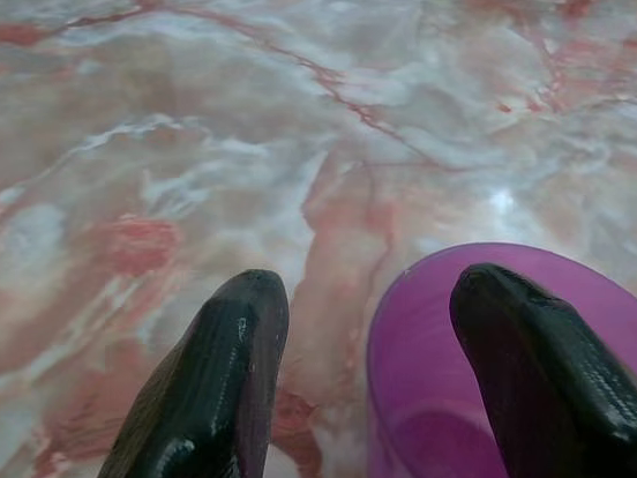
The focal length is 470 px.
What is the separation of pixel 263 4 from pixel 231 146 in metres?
0.23

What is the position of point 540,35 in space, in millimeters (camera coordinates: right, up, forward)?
(198, 182, 412)

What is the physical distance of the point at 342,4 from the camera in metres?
0.45

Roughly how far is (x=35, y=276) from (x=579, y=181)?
0.29 m

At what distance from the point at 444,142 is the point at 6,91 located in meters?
0.30

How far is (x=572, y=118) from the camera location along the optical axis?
0.32 meters

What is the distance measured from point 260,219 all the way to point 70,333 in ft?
0.33

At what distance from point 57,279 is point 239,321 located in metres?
0.18

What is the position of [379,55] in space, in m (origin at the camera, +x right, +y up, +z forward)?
(0.048, 0.147, 0.376)

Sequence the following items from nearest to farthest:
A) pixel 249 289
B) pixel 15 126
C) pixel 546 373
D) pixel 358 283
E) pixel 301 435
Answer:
pixel 546 373
pixel 249 289
pixel 301 435
pixel 358 283
pixel 15 126

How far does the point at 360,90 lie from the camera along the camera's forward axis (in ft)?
1.10

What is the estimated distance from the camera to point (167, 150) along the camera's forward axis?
0.28 metres

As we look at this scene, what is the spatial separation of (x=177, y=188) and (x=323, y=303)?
0.11 metres

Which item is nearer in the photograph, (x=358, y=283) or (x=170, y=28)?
(x=358, y=283)

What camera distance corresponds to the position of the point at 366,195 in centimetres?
25.8

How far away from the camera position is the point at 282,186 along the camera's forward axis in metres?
0.26

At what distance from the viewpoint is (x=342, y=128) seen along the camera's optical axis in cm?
30.3

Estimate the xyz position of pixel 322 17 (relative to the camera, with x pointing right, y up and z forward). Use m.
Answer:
(0.003, 0.200, 0.425)

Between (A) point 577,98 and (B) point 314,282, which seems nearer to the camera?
(B) point 314,282

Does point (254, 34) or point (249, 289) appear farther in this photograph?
point (254, 34)

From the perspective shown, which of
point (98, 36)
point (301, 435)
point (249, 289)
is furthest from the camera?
point (98, 36)

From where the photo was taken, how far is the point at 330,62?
364 mm

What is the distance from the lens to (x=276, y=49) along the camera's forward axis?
37.9 cm
